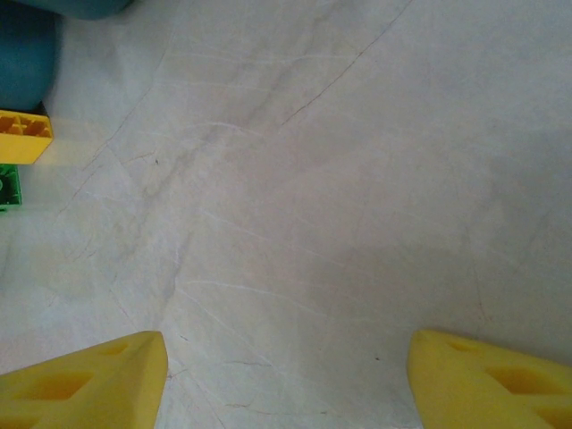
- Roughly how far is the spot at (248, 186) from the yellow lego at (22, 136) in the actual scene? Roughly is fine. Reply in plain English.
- Around 16 cm.
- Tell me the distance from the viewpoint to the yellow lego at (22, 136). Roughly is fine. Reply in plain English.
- I'd say 20 cm.
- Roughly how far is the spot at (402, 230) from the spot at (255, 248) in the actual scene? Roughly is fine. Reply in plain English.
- Straight line: 5 cm.
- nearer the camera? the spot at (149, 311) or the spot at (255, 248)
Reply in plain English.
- The spot at (255, 248) sits closer.
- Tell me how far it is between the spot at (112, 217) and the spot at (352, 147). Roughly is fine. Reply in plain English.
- 13 cm or so.
